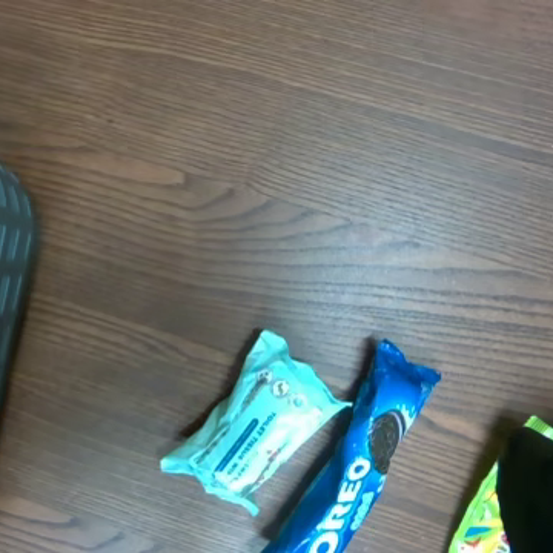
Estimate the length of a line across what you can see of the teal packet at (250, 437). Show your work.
True span: about 11.7 cm
Edges: (208, 492), (307, 365)
Span in pixels = sqrt((307 - 208)^2 + (492 - 365)^2) = 161 px
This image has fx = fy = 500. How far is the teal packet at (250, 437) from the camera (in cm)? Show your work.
Distance = focal length * true span / span in pixels = 500 * 11.7 / 161 = 36.3 cm
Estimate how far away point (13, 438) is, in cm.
39.9
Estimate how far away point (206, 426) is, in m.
0.366
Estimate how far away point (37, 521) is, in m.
0.400
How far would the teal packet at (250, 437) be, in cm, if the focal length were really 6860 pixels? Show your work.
Distance = focal length * true span / span in pixels = 6860 * 11.7 / 161 = 498.5 cm
